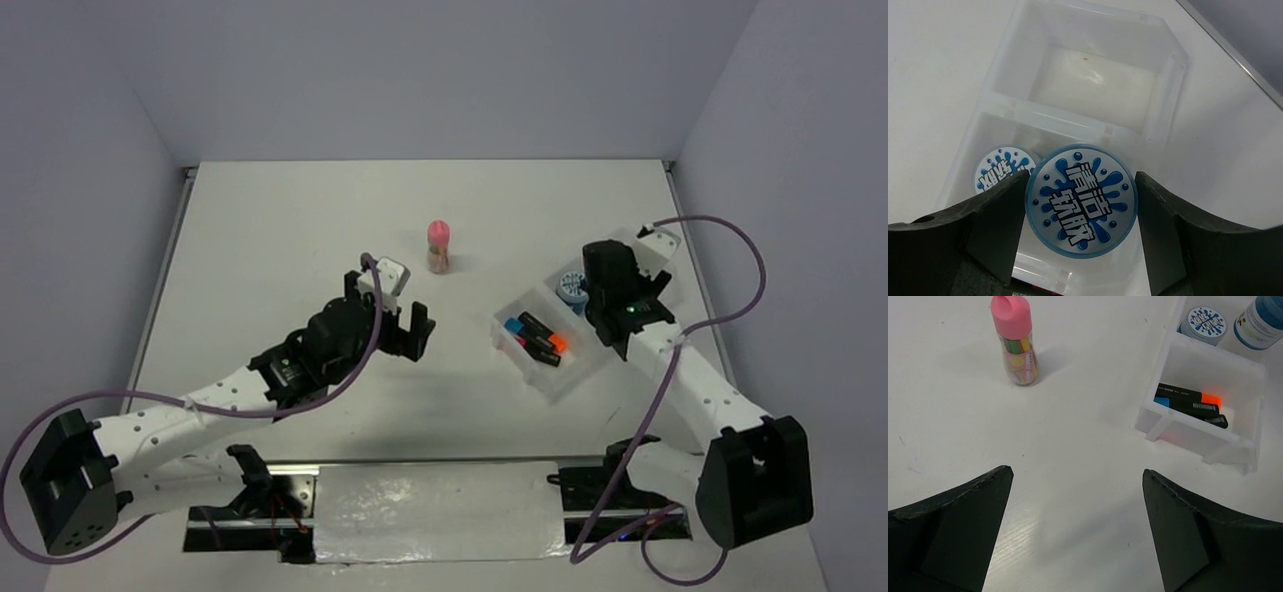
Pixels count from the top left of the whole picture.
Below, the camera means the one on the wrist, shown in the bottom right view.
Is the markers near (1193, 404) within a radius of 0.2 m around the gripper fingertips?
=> No.
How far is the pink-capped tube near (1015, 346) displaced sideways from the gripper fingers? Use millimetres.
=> Left: 80 mm.
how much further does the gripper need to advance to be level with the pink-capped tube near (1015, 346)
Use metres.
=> About 0.196 m.
